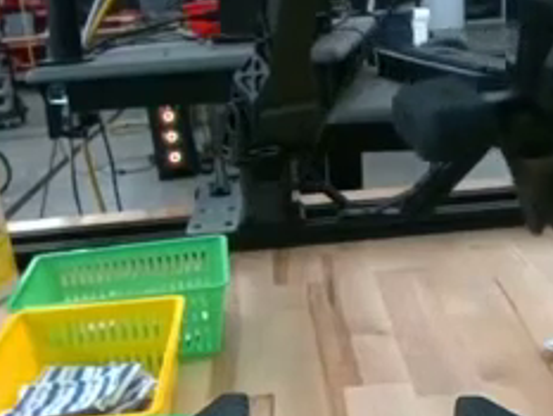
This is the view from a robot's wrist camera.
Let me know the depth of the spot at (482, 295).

Somewhere near 65.4 cm.

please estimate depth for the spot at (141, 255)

Approximately 65.3 cm.

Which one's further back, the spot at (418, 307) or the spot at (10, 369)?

The spot at (418, 307) is more distant.

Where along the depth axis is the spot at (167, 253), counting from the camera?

Approximately 65.4 cm.

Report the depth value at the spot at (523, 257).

Estimated at 72.3 cm.

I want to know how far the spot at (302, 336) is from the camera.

61.1 cm.

